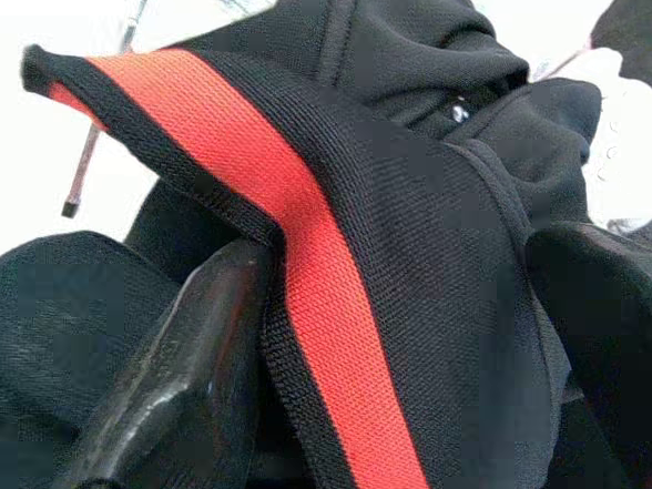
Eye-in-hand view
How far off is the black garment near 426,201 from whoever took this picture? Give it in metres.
Roughly 0.094m
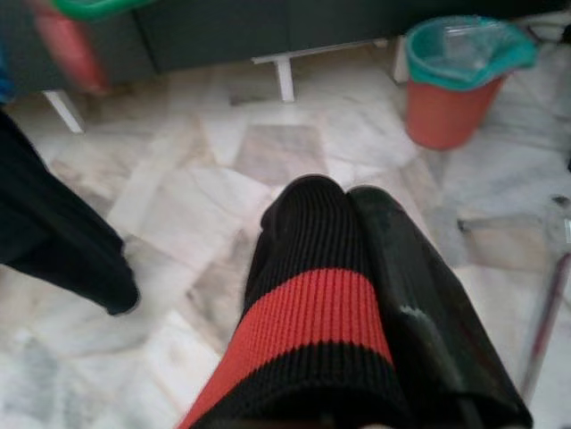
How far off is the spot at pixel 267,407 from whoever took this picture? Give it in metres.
Roughly 0.064m
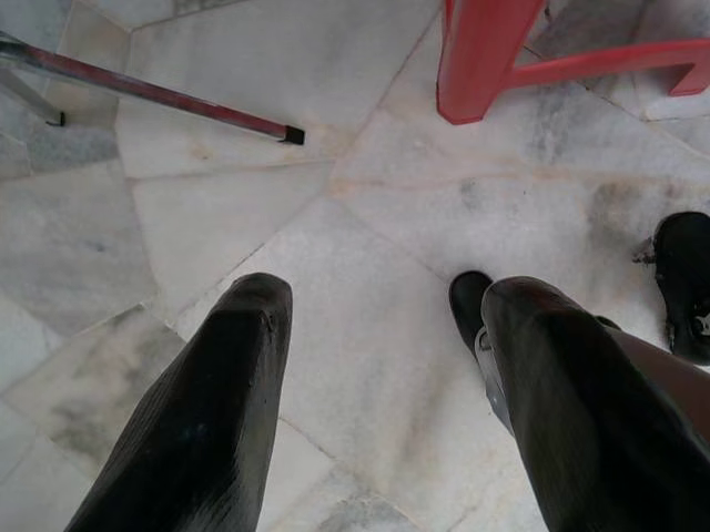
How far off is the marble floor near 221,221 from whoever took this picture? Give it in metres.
Roughly 0.688m
